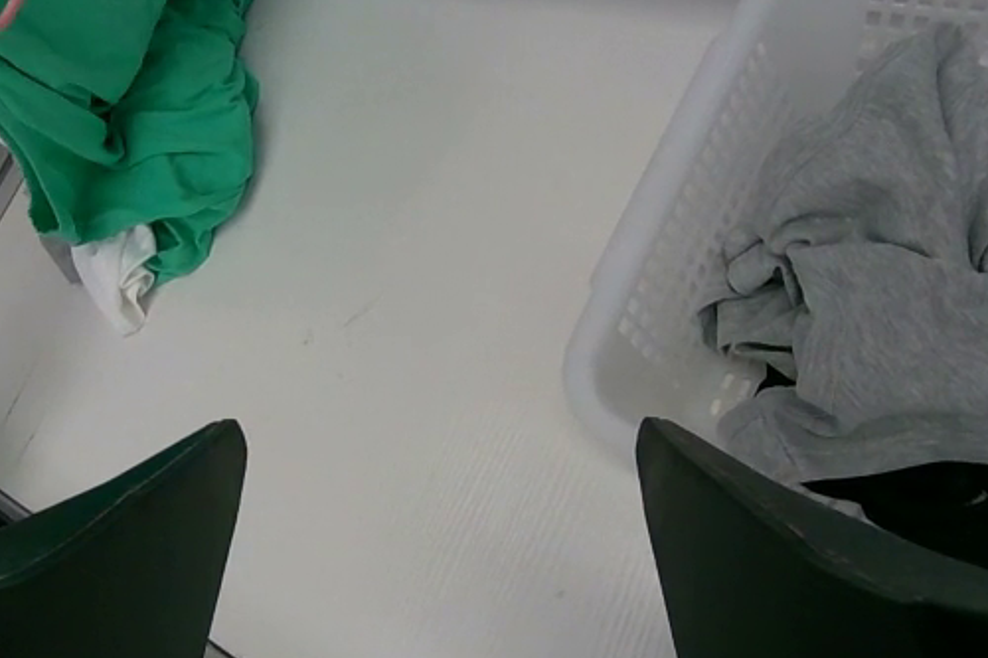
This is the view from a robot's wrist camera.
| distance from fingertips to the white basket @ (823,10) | 13.5 inches |
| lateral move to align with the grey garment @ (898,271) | Right by 6.8 inches |
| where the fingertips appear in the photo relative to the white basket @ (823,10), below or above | Below |
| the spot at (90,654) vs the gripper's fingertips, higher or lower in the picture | Lower |
